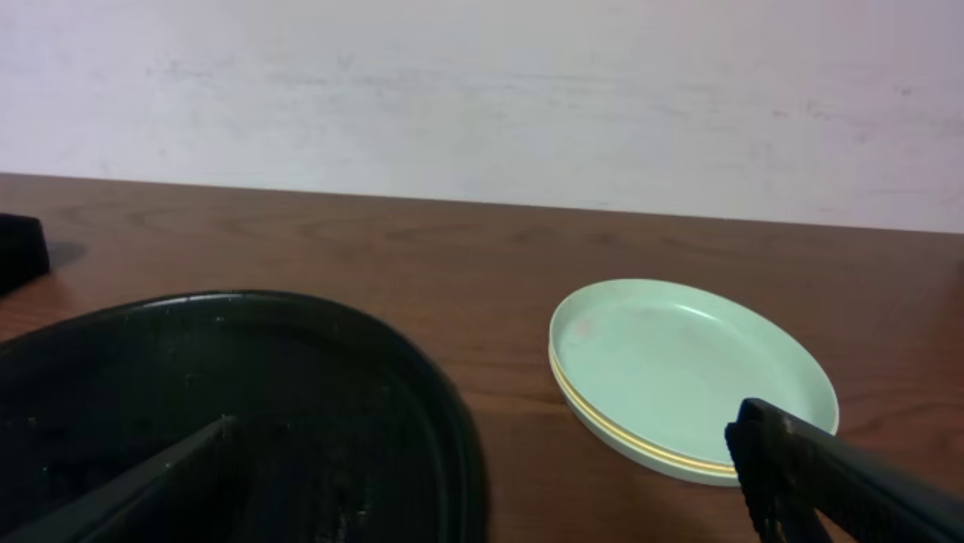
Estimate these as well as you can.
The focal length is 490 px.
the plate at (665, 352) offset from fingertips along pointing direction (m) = 0.24
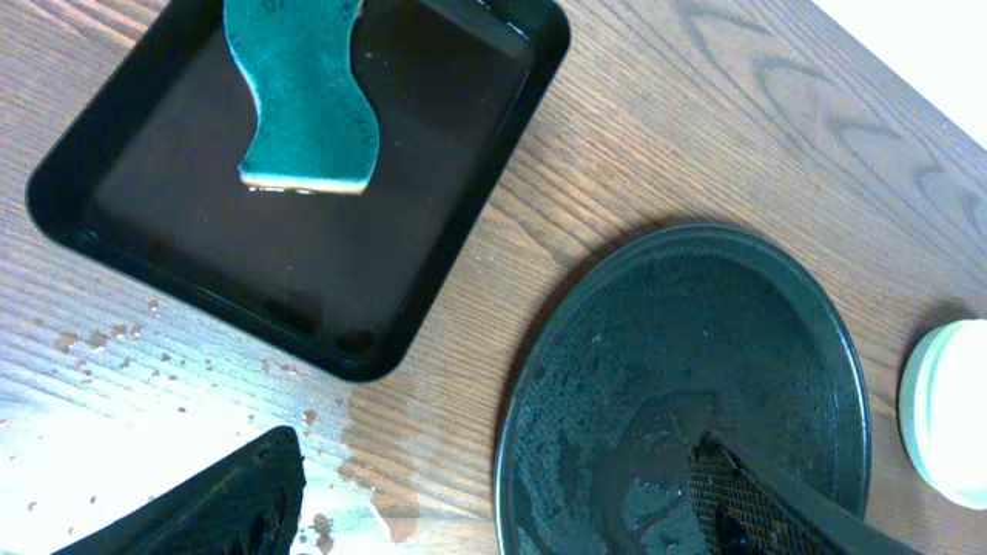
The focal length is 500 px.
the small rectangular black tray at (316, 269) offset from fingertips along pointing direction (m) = 0.20
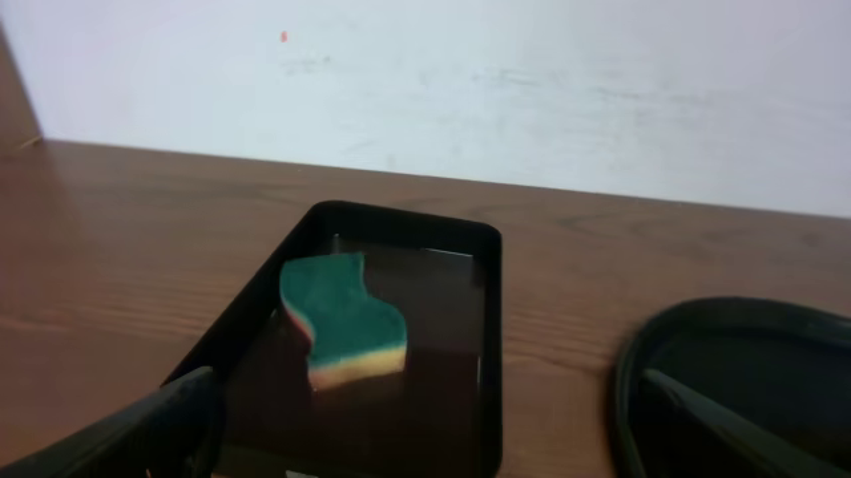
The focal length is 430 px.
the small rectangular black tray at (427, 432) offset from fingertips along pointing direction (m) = 0.12
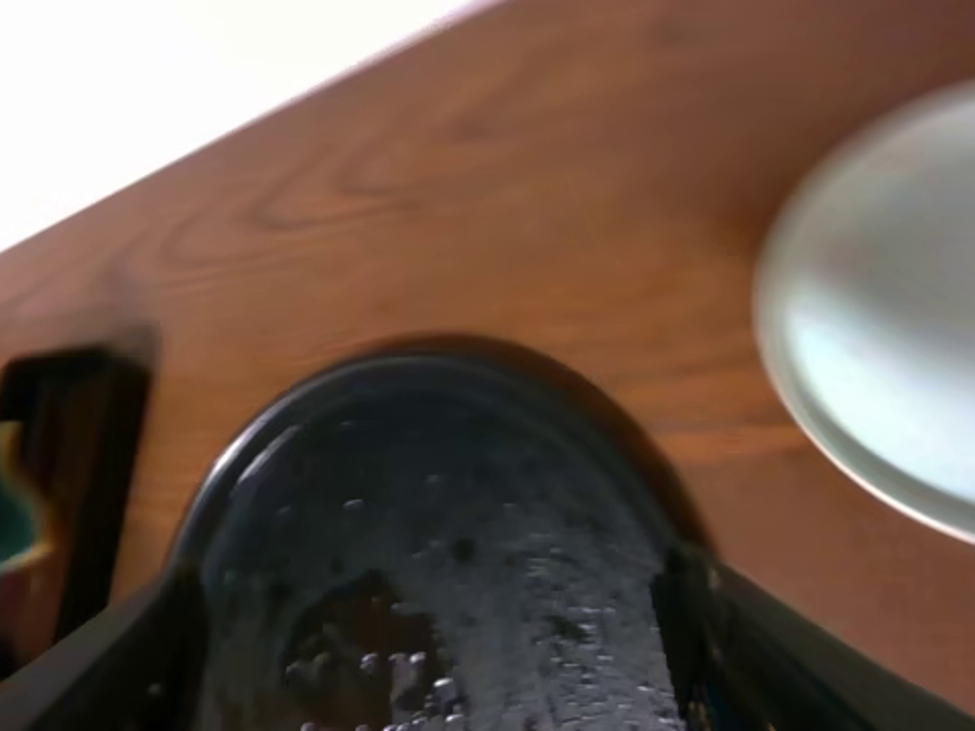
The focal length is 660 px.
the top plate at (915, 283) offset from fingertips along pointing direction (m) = 0.19
